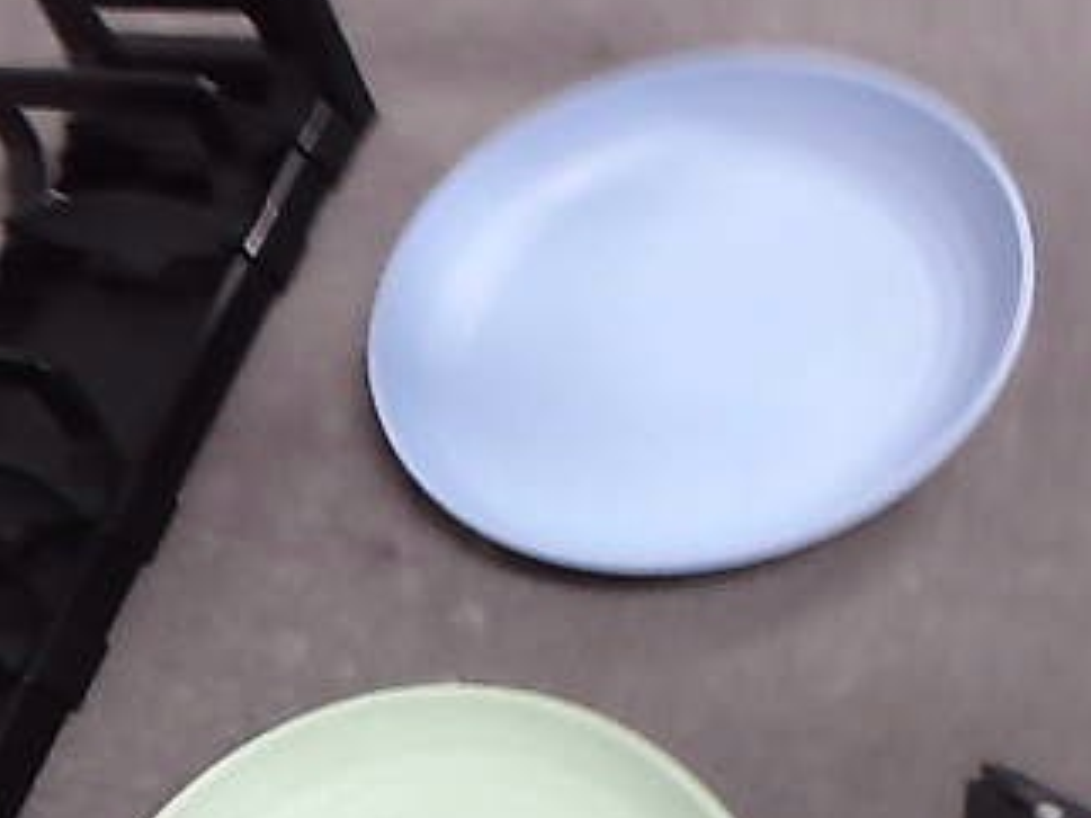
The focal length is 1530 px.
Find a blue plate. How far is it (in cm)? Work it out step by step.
Position in the image: (711, 302)
Opposite edges: (384, 418), (1021, 206)
Size in the image = sqrt((1021 - 384)^2 + (418 - 206)^2) = 671 px
True size: about 20.2 cm
Distance from the camera = focal length * true size / size in the image = 1530 * 20.2 / 671 = 46.1 cm
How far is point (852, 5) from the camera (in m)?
0.540
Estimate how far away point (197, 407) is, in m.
0.517
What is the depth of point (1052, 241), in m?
0.464
